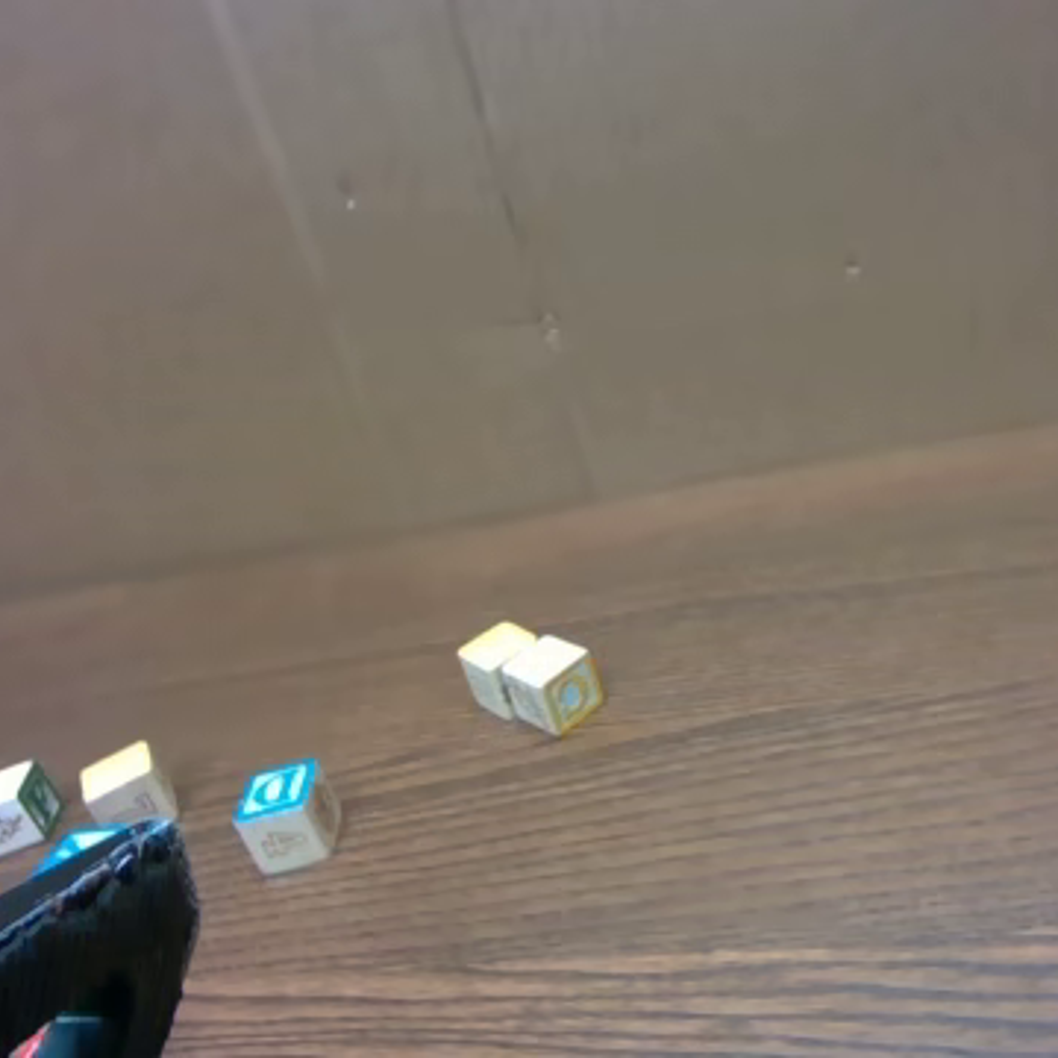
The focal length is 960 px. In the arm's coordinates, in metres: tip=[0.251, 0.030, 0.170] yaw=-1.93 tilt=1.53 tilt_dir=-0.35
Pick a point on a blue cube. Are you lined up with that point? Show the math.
Blue cube: at (283, 815)
Spot straight below the gripper: below the image
Gap right in the image ≈ -0.189 m
Gap up in the image ≈ 0.217 m
Image right, in the arm's axes = (cos(yaw), sin(yaw)) = (cos(-1.93), sin(-1.93)) = (-0.352, -0.936)
Image up, in the arm's axes = (-sin(yaw), cos(yaw)) = (0.936, -0.352)
Move = gap right * image right + gap up * image up = -0.189 * (-0.352, -0.936) + 0.217 * (0.936, -0.352) = (0.270, 0.101) m
Target = tip + move = (0.251, 0.030) + (0.270, 0.101) = (0.521, 0.131) m
Distance to move = sqrt(0.270^2 + 0.101^2) = 0.288 m
Lined up (within 0.02 m)? 0.288 >= 0.02, so no
